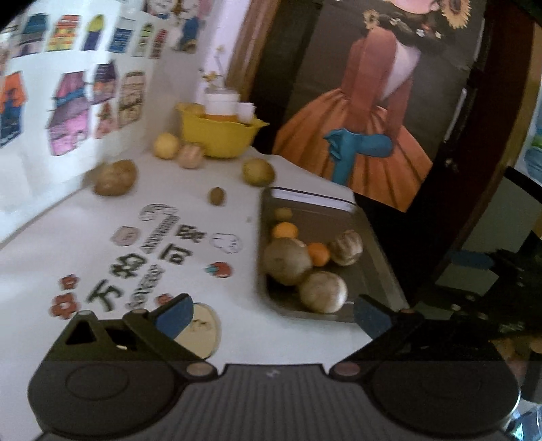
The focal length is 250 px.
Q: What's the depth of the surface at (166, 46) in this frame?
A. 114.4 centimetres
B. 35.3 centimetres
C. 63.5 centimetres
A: B.
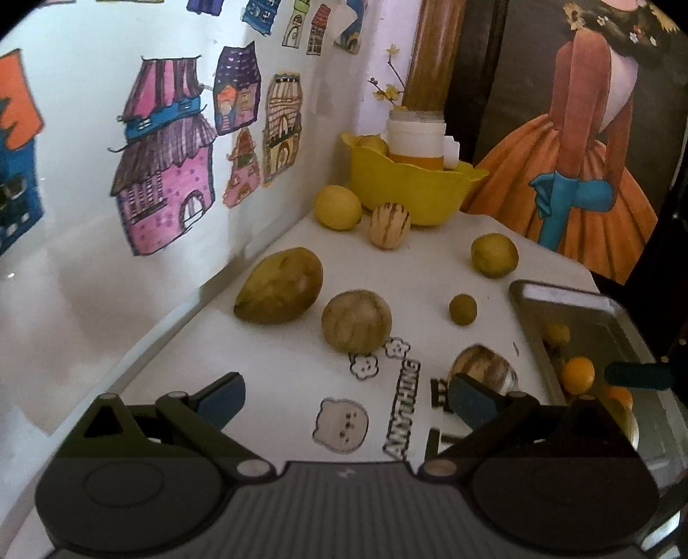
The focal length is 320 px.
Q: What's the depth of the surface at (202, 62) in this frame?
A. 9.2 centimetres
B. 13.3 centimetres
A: B.
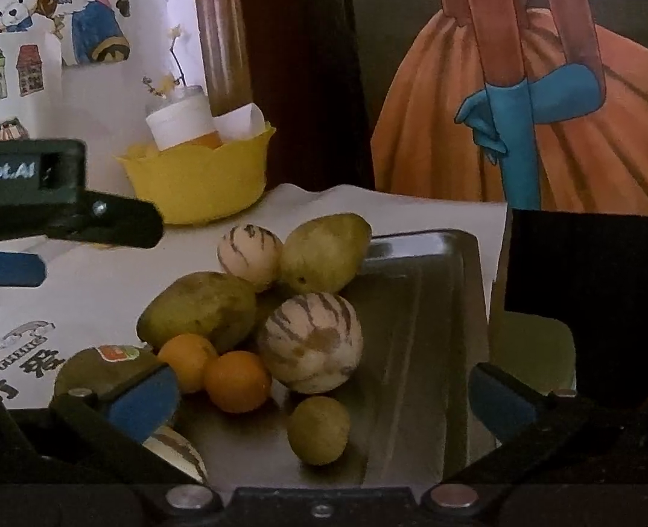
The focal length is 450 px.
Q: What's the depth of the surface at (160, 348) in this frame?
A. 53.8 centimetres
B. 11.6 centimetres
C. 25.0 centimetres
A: C.
